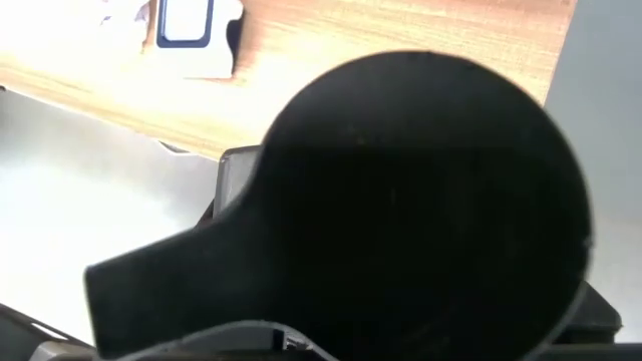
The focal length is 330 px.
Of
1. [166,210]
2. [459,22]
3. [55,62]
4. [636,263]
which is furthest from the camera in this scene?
[166,210]

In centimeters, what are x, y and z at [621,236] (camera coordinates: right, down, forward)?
(85.4, 16.3, 91.8)

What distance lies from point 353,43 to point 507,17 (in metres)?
0.182

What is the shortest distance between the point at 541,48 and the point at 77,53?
0.686m

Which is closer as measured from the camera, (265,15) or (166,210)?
(265,15)

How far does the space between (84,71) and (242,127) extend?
0.317 meters

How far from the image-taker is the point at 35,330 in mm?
455

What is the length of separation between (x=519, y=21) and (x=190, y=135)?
17.44 inches

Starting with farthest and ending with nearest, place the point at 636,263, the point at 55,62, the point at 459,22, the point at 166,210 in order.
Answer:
the point at 166,210 → the point at 636,263 → the point at 55,62 → the point at 459,22

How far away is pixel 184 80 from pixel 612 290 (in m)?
1.188

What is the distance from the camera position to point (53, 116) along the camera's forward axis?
1551 mm

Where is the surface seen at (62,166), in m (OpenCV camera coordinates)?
(-1.179, -0.055, 1.482)

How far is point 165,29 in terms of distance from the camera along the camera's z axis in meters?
0.431

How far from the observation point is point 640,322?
87.6 cm

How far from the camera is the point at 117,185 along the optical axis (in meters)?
1.391

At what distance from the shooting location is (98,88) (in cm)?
52.3

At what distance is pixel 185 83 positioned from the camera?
1.581 feet

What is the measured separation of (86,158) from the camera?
1.459 meters

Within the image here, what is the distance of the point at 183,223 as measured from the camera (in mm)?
1278

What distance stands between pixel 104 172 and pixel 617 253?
1.866m

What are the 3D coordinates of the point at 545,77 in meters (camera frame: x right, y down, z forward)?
(0.250, -0.113, 0.361)
